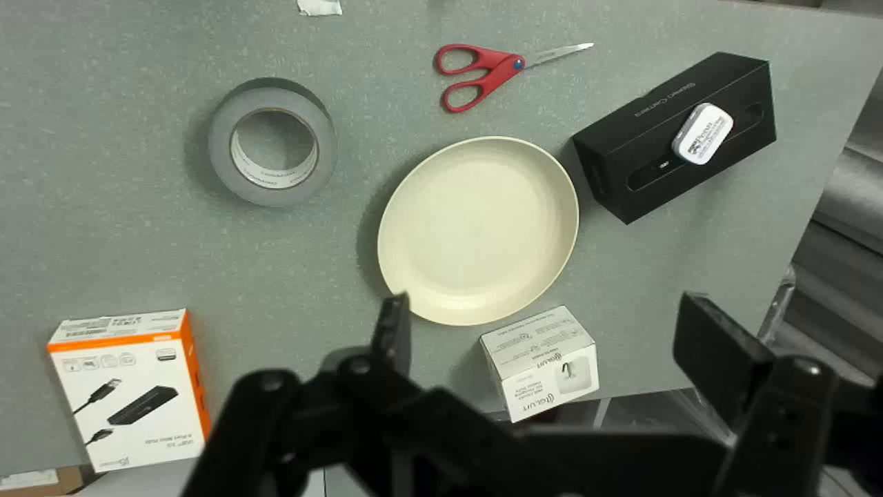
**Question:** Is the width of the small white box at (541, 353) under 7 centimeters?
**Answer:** Nope

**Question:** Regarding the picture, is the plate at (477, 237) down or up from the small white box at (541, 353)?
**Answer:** up

